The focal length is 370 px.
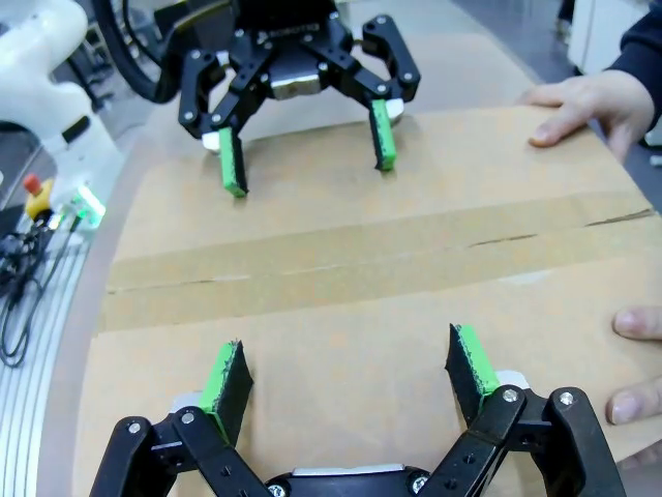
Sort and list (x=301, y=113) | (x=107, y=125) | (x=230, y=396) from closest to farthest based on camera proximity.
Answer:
(x=230, y=396) < (x=301, y=113) < (x=107, y=125)

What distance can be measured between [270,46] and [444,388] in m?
0.22

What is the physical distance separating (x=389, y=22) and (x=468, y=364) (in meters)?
0.21

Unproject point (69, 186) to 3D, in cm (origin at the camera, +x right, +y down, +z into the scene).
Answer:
(-44.7, -11.9, 53.0)

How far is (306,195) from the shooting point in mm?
218

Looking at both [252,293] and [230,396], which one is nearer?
[230,396]

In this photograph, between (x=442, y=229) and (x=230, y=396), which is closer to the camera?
(x=230, y=396)

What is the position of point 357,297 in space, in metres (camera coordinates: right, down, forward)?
(0.012, 0.019, 0.172)

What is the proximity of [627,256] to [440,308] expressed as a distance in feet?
0.37

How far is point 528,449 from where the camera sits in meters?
0.09

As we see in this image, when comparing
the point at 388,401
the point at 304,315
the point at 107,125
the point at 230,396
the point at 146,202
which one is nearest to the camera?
the point at 230,396

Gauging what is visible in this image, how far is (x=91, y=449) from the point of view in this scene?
12.6cm

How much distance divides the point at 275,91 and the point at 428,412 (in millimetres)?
196

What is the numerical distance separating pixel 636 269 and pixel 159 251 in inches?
10.54

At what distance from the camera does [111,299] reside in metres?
0.18

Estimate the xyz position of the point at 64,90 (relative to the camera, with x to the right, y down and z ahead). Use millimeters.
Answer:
(-401, -249, 427)

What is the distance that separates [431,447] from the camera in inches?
4.74

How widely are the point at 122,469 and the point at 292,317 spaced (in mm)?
105

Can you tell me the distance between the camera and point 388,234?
0.628ft

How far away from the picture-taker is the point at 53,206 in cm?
57.2

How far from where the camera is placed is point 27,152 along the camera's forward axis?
2.18 metres

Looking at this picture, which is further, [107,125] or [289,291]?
[107,125]

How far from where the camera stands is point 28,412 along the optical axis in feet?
1.32
